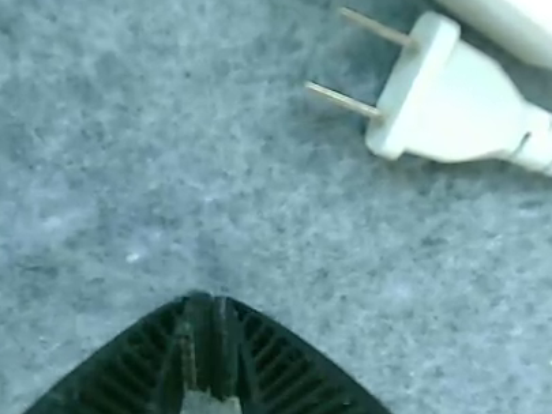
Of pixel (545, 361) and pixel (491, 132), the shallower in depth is pixel (491, 132).
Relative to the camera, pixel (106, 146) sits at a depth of 110 millimetres.
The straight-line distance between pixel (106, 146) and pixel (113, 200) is 10 millimetres.
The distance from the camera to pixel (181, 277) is 118 millimetres.
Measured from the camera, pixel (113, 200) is 113 millimetres away.
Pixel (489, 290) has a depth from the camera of 123 millimetres.
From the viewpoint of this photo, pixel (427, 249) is 120 millimetres away.
